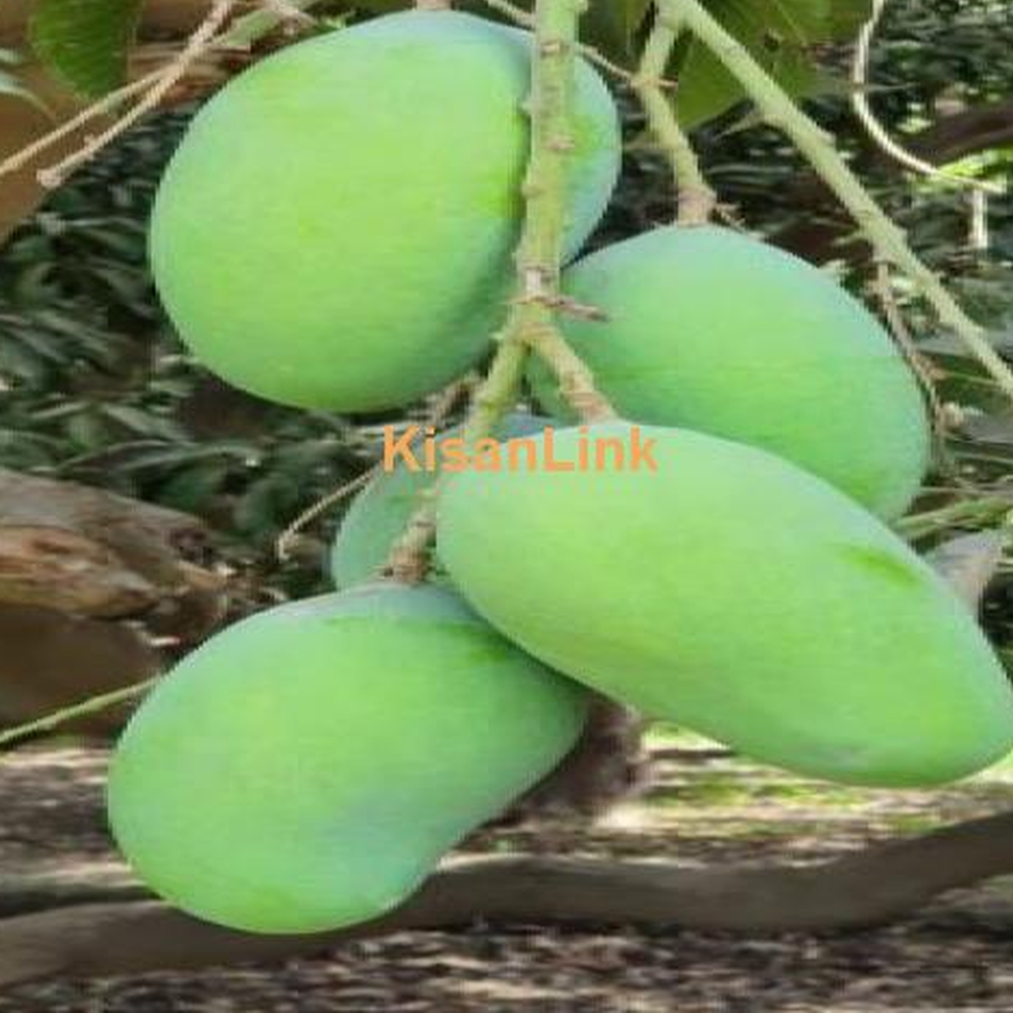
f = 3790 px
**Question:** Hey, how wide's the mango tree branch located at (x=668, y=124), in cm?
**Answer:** Just about 0.7 centimeters.

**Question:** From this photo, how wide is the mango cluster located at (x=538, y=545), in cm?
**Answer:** Looks like 18.2 centimeters.

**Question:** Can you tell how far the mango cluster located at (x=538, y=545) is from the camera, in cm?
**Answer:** It's 75.6 centimeters away.

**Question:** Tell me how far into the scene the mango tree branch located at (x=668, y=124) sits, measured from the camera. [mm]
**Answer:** 803 millimeters or so.

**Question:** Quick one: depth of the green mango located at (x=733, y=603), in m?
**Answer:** The camera is 0.745 meters from the green mango located at (x=733, y=603).

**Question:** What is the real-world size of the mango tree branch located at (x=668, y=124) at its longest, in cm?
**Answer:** It's about 4.6 centimeters long.

